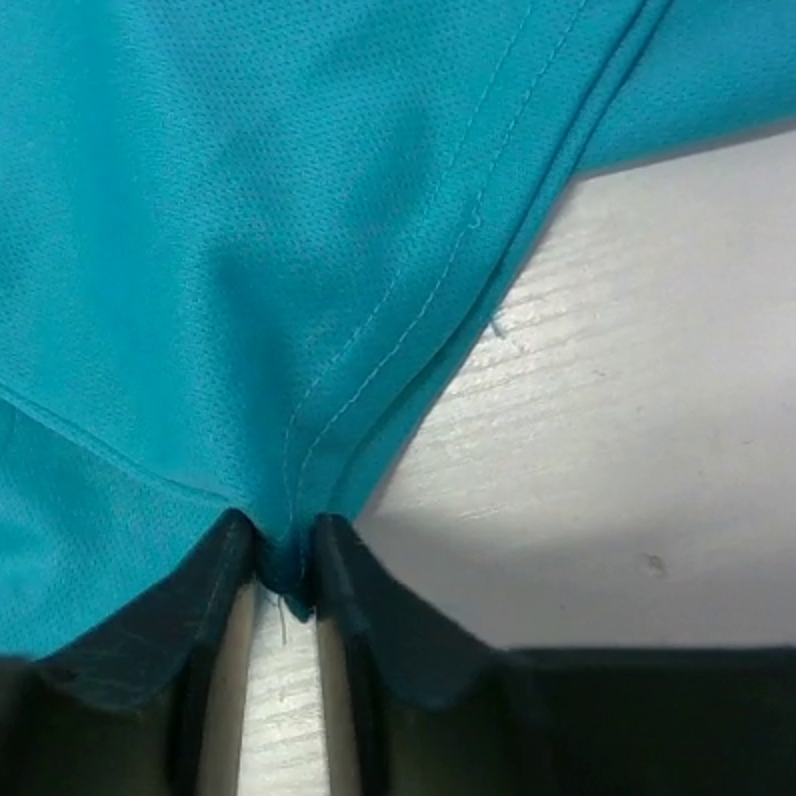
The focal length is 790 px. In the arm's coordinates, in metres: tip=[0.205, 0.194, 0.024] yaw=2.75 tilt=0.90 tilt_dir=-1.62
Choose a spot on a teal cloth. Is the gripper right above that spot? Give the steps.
Teal cloth: pixel (119, 245)
Spot straight below the gripper: (280, 516)
Error right in the image ≈ -0.037 m
Error up in the image ≈ 0.055 m
Image right, in the arm's axes = (cos(yaw), sin(yaw)) = (cos(2.75), sin(2.75)) = (-0.924, 0.382)
Image up, in the arm's axes = (-sin(yaw), cos(yaw)) = (-0.382, -0.924)
Move = error right × image right + error up × image up = -0.037 × (-0.924, 0.382) + 0.055 × (-0.382, -0.924) = (0.013, -0.065) m
New position = tip + move = (0.205, 0.194) + (0.013, -0.065) = (0.218, 0.129) m
Length of the move = √(0.013² + (-0.065)²) = 0.066 m
Lined up (within 0.02 m)? 0.066 ≥ 0.02, so no
